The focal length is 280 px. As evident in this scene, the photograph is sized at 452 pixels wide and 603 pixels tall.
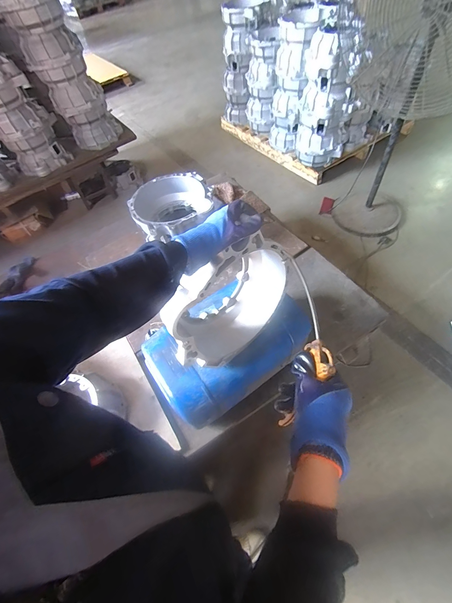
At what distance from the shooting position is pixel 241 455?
118.9 centimetres

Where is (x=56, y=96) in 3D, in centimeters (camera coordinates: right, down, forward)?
(-112.1, -135.3, 186.8)

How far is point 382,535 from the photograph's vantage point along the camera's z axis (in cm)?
103.0

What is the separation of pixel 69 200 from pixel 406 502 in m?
2.885

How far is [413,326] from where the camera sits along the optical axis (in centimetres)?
149.4

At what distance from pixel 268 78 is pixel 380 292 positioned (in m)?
1.768

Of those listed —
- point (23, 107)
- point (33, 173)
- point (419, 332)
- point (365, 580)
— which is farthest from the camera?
point (33, 173)

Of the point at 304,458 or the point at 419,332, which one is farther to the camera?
the point at 419,332

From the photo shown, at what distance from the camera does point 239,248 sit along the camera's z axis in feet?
1.790

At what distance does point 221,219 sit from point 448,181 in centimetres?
249.0

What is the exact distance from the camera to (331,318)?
1052mm

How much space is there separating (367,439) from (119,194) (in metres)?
2.446

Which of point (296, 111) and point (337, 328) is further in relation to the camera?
point (296, 111)

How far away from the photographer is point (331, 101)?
1702mm

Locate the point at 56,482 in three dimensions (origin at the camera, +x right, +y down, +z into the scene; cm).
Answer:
(-11.4, 12.2, 19.0)

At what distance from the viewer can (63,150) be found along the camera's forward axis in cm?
207.0

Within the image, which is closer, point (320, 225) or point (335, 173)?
point (320, 225)

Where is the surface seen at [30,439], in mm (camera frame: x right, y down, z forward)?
(-136, 96, 197)

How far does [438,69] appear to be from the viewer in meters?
1.138

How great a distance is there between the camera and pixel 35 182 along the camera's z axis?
6.464 feet

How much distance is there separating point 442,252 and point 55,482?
2.102 meters

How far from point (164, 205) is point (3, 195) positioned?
1416 millimetres

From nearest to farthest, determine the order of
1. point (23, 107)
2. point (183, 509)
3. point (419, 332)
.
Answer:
point (183, 509), point (419, 332), point (23, 107)
